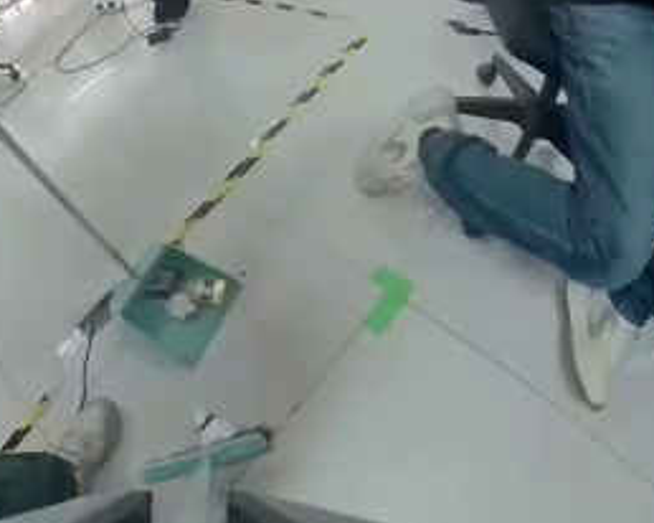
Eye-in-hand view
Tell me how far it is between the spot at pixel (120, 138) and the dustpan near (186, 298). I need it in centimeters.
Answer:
Approximately 72.9 cm.
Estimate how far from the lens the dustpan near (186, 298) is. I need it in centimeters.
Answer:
About 87.5 cm.
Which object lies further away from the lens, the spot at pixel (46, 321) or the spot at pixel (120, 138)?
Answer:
The spot at pixel (120, 138) is further away.
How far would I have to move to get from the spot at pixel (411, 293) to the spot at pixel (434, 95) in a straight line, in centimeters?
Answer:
I'd say 43.4 cm.
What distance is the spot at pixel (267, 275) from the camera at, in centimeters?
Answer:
I'd say 92.6 cm.
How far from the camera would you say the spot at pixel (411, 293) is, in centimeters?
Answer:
It's about 91.0 cm away.
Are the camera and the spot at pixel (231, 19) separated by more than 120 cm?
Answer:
yes
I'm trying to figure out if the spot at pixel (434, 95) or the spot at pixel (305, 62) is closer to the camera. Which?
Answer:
the spot at pixel (434, 95)
